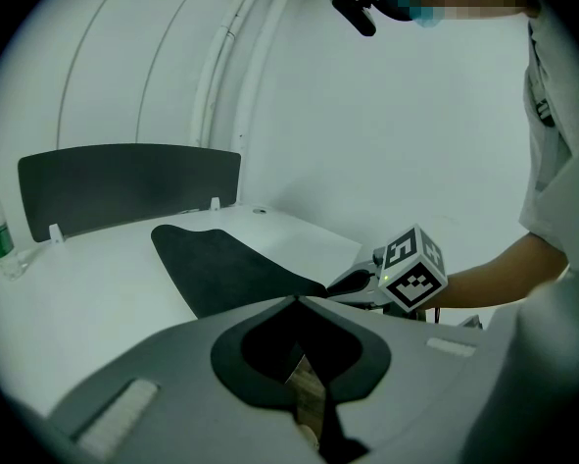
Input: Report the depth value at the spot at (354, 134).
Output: 52.3 centimeters
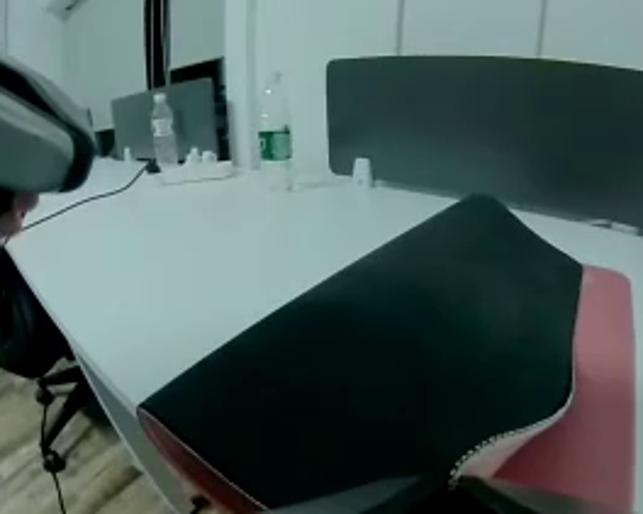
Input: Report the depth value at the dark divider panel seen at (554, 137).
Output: 48.6 centimeters
